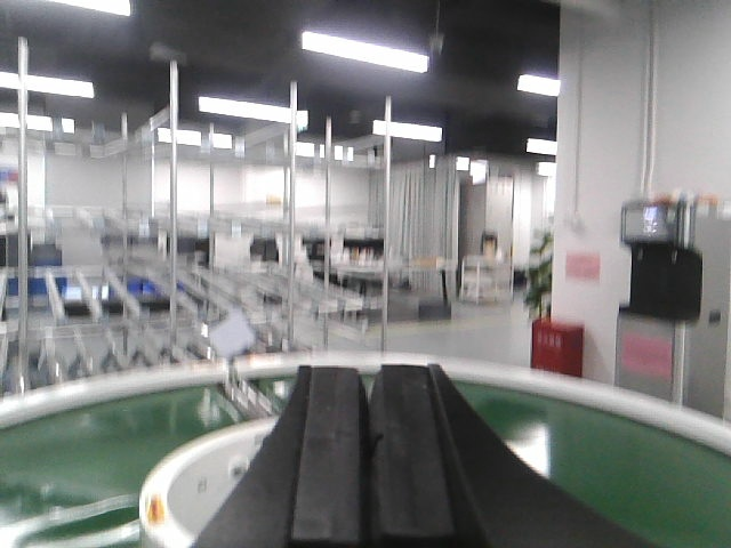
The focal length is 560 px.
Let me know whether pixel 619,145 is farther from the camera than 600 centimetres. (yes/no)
No
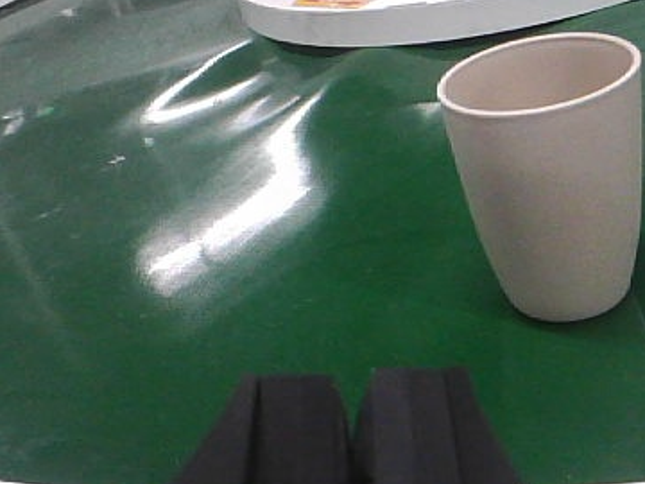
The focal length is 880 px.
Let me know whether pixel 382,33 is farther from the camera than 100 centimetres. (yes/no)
No
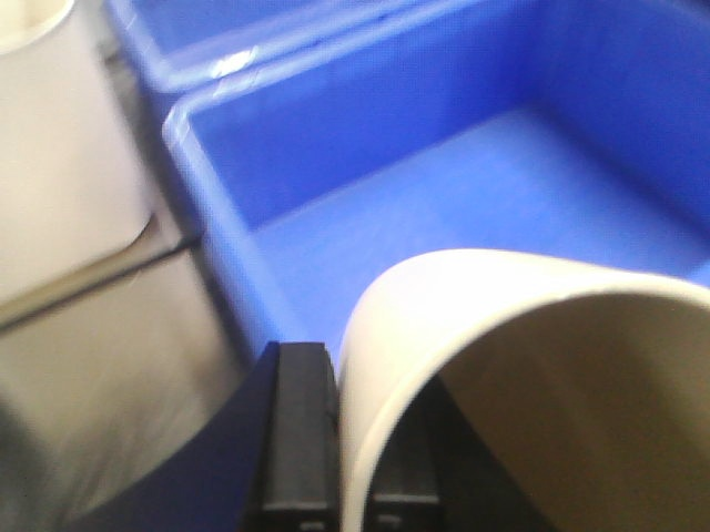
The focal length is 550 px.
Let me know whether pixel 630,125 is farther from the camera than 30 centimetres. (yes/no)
Yes
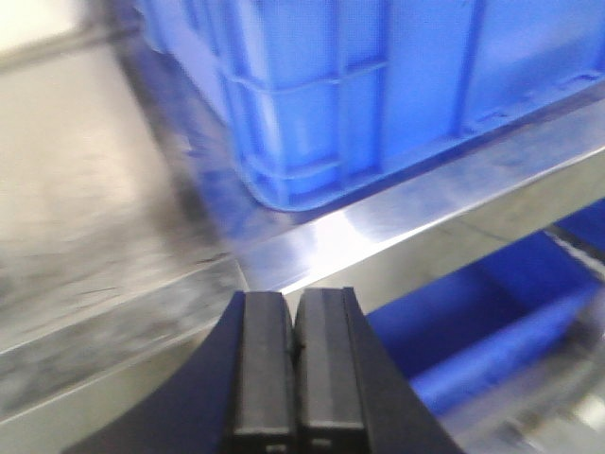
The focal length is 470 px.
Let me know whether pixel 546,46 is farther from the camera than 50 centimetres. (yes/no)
No
